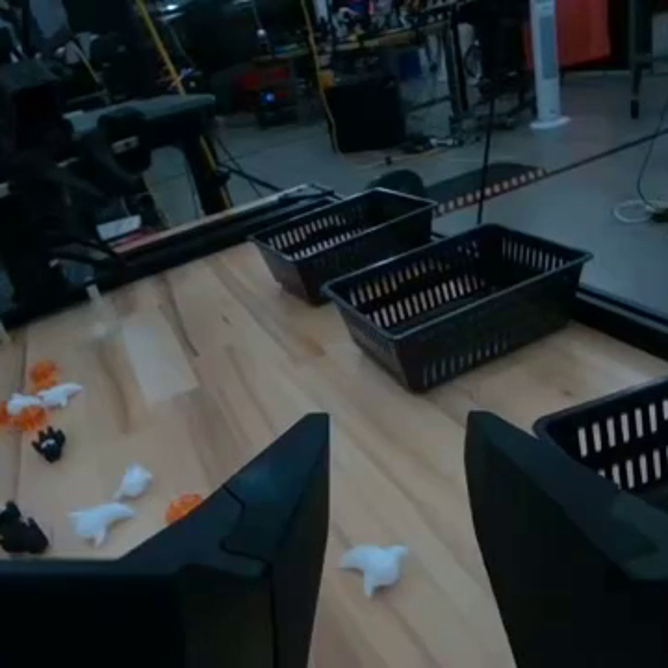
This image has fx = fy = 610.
Relative to where the black bin at (464, 321) is in the frame, is the white ghost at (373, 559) up or down?
down

Toward which side edge of the image should the black bin at (464, 321) be moved to line up with the gripper?
left

